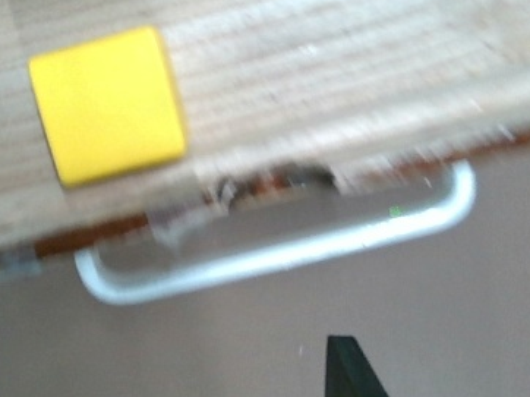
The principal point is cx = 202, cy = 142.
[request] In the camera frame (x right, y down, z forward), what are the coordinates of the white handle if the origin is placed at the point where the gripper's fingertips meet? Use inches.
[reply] (1.5, -0.6, 2.9)
